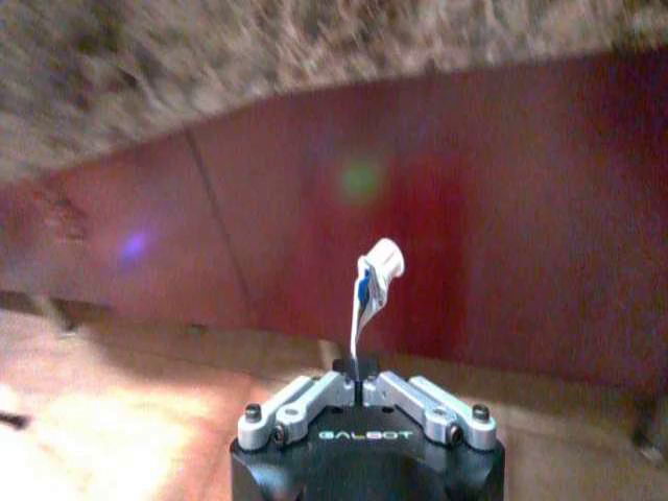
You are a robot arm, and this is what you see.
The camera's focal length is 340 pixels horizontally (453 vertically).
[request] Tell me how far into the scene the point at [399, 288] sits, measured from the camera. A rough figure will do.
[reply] 54 centimeters
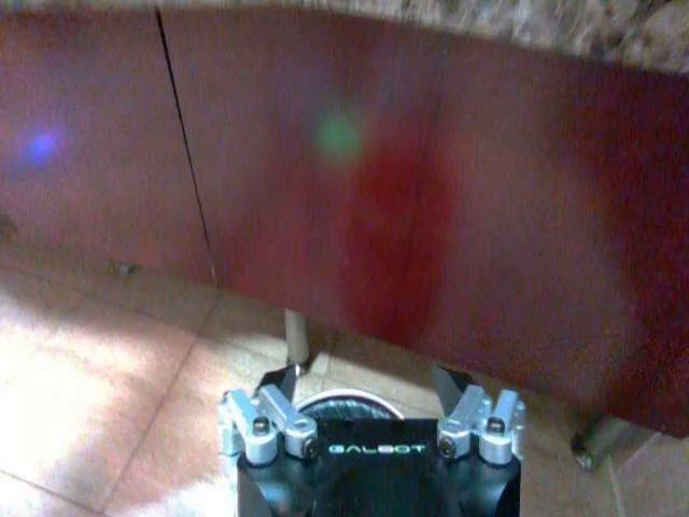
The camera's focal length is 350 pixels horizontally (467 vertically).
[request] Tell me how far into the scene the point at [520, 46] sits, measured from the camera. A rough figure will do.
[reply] 32 centimeters
